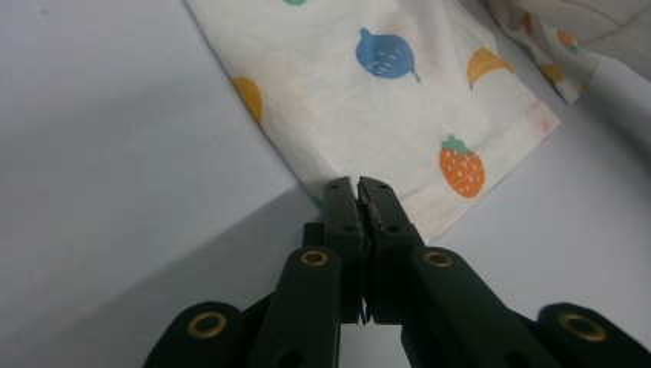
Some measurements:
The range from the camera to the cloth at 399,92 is 6 inches.
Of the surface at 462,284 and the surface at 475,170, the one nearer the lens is the surface at 462,284.
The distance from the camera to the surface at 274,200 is 4 inches.
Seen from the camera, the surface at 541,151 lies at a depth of 7 inches.
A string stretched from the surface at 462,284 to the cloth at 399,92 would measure 4 inches.
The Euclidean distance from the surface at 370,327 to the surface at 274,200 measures 2 inches.
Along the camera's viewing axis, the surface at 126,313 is 3 inches out.
